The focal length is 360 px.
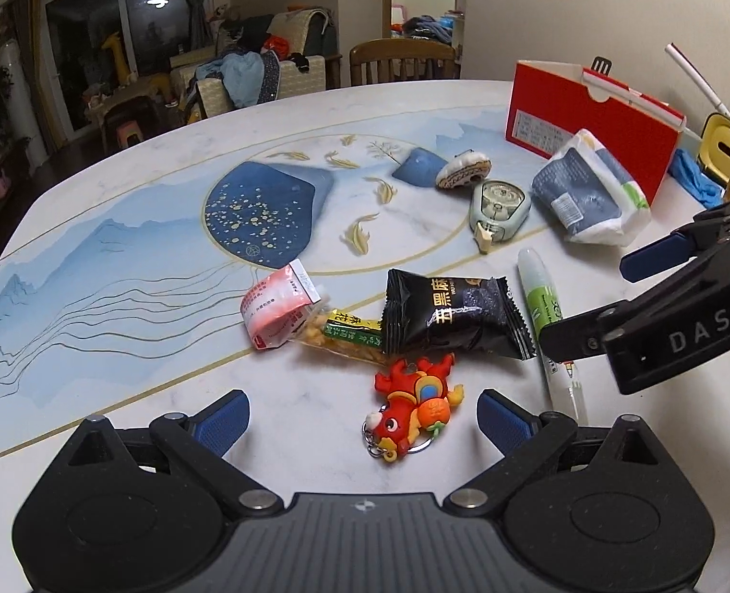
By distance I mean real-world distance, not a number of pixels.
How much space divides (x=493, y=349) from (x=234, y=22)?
4.062m

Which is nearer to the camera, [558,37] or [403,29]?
[558,37]

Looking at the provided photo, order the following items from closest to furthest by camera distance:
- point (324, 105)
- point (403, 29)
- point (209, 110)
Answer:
point (324, 105) → point (209, 110) → point (403, 29)

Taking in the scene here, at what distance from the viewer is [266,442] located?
6.12 inches

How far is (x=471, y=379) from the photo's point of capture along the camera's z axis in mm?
178

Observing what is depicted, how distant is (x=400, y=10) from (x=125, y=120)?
13.212 ft

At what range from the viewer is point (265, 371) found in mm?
183

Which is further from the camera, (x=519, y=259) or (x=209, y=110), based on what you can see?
(x=209, y=110)

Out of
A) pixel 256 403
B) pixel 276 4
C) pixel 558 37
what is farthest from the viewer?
pixel 276 4

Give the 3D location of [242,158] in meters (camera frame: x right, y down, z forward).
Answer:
(-0.136, -0.155, 0.365)

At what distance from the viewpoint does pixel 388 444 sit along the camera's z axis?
0.144 meters

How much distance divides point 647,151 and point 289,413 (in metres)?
0.405

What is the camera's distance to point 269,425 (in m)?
0.162

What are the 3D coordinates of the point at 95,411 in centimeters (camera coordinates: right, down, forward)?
(-15.8, 6.6, 15.9)

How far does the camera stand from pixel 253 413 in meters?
0.166

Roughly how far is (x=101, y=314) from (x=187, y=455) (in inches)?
8.15

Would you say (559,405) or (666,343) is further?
(559,405)

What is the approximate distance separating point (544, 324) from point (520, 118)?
0.312m

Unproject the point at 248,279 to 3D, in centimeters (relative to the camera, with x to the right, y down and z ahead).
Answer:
(-7.8, -1.2, 23.1)

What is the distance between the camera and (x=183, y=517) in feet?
0.159

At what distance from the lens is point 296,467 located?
0.147 metres

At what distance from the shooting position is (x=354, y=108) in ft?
1.569

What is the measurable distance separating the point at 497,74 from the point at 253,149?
104.3 cm
